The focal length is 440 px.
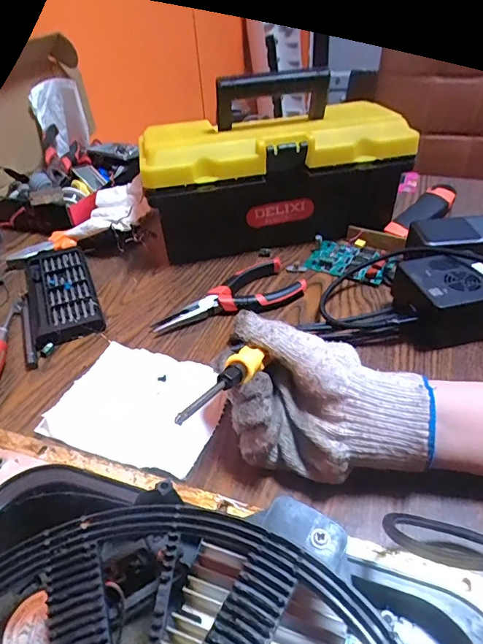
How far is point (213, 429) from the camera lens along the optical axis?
1.110 feet

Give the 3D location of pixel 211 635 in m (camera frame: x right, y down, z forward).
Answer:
(-0.012, 0.125, 0.177)

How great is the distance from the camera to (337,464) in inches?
10.68

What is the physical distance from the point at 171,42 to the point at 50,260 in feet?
2.772

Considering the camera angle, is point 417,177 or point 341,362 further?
point 417,177

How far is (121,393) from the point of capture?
36.9 centimetres

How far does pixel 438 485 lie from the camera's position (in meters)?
0.294

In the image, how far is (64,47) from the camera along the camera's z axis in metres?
0.619

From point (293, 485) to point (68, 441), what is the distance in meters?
0.170

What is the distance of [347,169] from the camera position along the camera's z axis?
46.6 cm

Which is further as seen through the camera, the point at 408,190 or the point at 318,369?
the point at 408,190

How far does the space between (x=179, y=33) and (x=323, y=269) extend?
873 mm

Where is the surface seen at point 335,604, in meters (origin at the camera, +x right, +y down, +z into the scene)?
(0.039, 0.116, 0.183)

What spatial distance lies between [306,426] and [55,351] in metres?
0.251

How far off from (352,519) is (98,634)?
16.5 centimetres

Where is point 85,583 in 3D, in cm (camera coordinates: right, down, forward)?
(-6.8, 11.3, 19.3)

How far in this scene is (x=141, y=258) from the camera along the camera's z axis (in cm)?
53.7

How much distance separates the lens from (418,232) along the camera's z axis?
1.467 ft

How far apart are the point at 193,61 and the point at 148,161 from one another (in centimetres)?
77.9

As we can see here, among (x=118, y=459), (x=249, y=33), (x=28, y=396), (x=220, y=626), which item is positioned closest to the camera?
(x=220, y=626)

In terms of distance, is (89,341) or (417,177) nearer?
(89,341)

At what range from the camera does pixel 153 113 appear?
132.8cm

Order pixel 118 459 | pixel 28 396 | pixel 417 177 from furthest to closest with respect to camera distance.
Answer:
1. pixel 417 177
2. pixel 28 396
3. pixel 118 459
